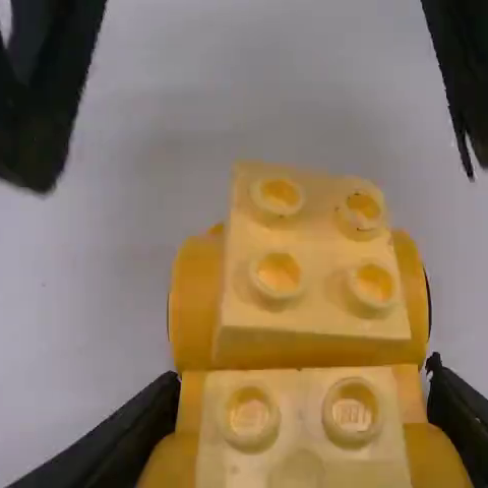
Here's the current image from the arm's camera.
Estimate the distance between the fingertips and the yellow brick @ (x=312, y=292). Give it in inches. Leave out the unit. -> 1.6
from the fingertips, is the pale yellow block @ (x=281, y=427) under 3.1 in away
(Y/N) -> Y
